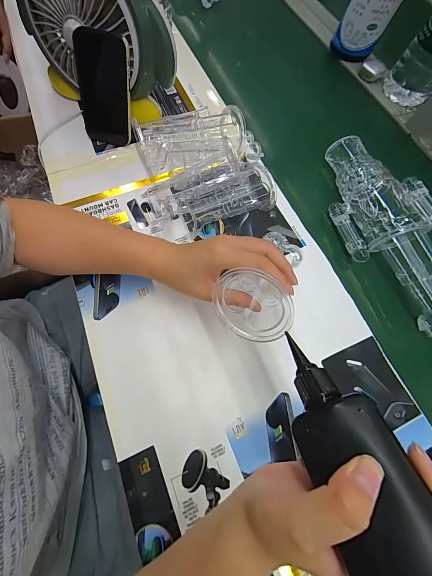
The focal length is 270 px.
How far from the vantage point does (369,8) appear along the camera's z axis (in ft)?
1.481

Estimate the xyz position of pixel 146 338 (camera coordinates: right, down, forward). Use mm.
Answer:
(-91, 56, 349)

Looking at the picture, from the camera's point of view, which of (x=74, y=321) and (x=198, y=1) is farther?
(x=198, y=1)

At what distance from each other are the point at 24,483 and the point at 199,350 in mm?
199

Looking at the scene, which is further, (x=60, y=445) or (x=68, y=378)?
(x=68, y=378)

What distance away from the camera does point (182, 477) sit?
1.070ft

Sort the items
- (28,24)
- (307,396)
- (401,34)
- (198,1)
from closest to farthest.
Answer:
(307,396)
(28,24)
(198,1)
(401,34)

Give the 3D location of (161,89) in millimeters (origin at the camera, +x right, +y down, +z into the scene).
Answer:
(-107, -376, 448)

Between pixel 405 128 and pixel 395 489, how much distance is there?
0.595 metres

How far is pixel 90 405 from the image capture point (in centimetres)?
53.7

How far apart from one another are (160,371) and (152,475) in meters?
0.100

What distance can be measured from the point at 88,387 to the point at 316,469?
42.1cm

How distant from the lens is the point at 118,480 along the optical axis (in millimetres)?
438

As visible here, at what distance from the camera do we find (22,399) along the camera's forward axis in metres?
0.269

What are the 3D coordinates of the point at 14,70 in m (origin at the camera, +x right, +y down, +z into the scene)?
(-0.637, -0.681, 0.684)

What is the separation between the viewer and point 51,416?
1.160ft

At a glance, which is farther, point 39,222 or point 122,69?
point 122,69

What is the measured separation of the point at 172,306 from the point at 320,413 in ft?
0.684

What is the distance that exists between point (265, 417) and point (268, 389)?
0.096ft

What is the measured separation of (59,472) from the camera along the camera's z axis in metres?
0.319

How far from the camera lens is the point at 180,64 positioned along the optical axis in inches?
22.17

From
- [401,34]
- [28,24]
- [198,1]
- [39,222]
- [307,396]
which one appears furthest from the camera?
[401,34]

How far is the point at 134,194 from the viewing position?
388 mm
